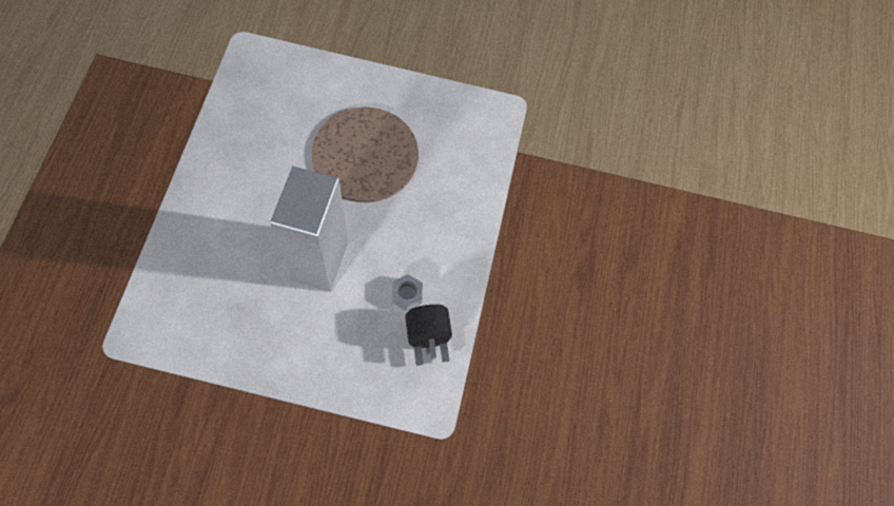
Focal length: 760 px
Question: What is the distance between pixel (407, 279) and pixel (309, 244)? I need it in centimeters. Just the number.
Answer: 11.7

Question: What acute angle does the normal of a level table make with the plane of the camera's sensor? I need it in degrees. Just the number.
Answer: 68

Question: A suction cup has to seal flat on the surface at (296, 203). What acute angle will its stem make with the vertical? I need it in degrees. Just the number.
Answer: 0

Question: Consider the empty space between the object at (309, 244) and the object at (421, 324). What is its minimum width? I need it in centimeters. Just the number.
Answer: 7.0

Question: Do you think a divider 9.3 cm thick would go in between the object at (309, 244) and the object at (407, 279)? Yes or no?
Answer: no

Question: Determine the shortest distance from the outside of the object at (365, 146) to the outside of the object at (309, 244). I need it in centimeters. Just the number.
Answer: 4.0

